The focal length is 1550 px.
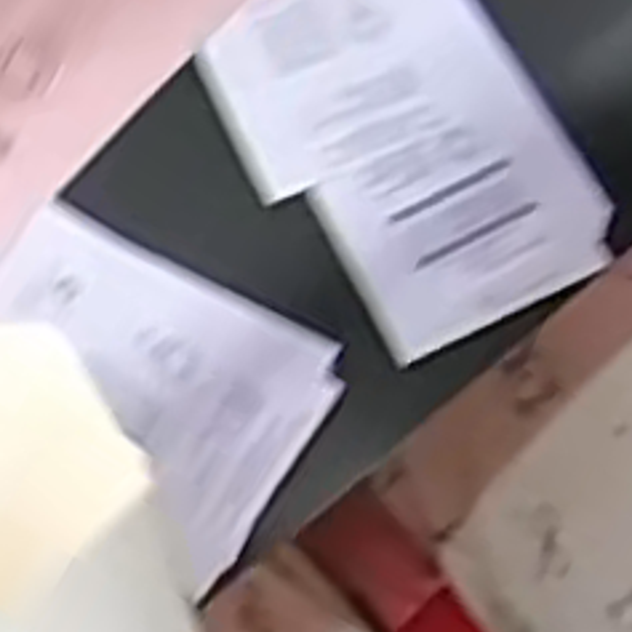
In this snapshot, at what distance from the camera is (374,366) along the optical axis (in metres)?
0.37

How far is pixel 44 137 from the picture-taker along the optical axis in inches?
7.69

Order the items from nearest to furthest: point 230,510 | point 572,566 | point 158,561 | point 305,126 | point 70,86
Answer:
point 70,86
point 158,561
point 230,510
point 305,126
point 572,566

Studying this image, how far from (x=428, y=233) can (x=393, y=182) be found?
15 mm

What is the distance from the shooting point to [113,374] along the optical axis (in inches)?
13.61

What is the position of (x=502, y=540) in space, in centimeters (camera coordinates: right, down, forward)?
(6.1, 7.3, 52.6)

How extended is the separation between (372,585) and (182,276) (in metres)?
0.41

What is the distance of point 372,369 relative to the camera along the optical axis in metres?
0.37

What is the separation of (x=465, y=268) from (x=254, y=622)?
0.18m

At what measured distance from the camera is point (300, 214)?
0.37m

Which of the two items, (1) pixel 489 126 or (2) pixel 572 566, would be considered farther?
(2) pixel 572 566

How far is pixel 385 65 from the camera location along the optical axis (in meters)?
0.38

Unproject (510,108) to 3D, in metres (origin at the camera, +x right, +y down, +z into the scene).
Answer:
(0.048, -0.051, 0.383)

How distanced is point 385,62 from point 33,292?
104 millimetres

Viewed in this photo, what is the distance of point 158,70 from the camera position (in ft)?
0.66

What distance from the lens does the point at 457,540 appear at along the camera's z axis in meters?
0.55

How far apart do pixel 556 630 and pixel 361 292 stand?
20.3 centimetres

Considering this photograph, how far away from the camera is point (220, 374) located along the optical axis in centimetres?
35.0

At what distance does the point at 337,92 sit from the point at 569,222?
6.4 centimetres

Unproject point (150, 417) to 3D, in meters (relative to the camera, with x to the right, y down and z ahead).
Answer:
(-0.037, 0.022, 0.344)

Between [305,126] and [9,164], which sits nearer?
[9,164]

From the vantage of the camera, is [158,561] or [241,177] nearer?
[158,561]

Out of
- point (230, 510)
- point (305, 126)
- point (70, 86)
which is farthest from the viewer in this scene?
point (305, 126)
